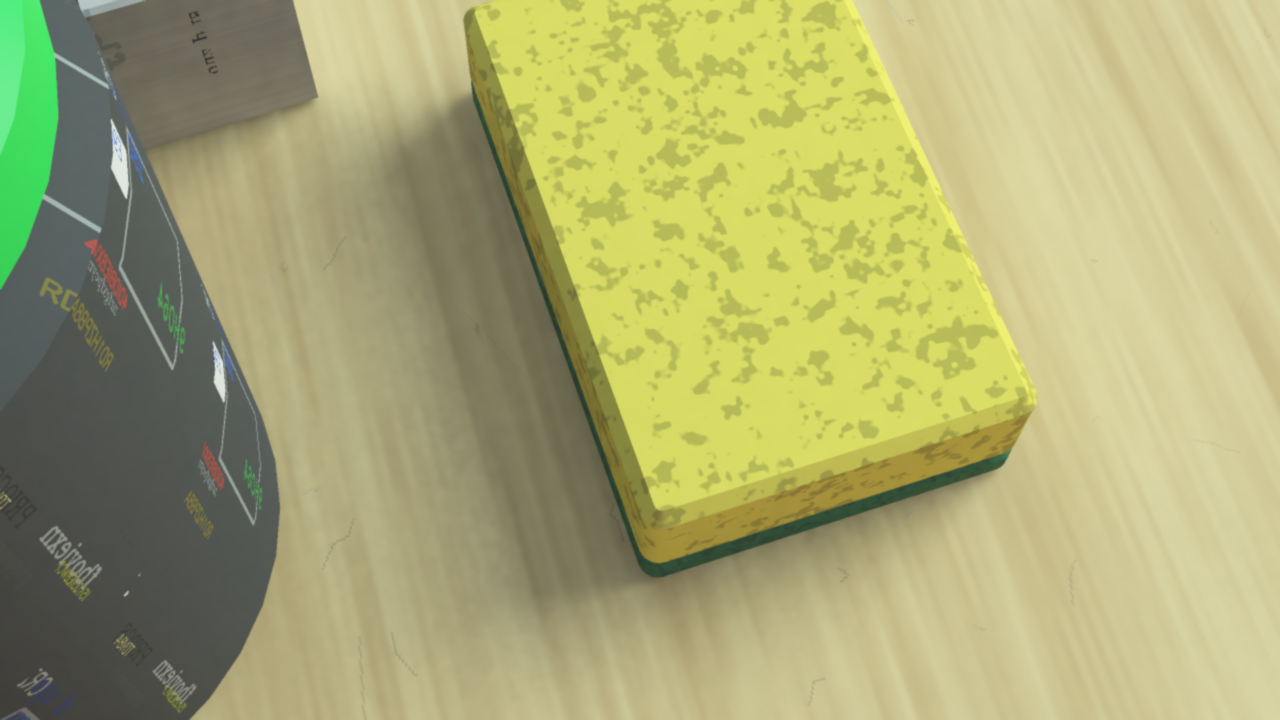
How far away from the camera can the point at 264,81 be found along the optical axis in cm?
30.2

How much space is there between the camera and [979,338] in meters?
0.267

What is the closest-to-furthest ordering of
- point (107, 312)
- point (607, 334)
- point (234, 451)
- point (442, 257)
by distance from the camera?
point (107, 312), point (234, 451), point (607, 334), point (442, 257)

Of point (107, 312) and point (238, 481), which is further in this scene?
point (238, 481)

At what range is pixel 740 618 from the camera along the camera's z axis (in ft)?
0.901

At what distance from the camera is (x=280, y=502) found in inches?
11.07

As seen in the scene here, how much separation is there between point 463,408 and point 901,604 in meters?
0.074

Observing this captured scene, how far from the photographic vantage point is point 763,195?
0.277 meters

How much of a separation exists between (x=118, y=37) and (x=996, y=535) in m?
0.154

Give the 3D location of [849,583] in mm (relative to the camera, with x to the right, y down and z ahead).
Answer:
(32, 34, 277)

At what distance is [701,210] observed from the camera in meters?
0.276

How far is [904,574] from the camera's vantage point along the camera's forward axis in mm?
278

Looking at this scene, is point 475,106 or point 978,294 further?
point 475,106

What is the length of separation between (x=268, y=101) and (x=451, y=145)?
0.103 feet

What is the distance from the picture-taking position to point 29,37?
0.552 feet

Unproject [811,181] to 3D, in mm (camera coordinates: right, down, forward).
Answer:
(26, -27, 278)
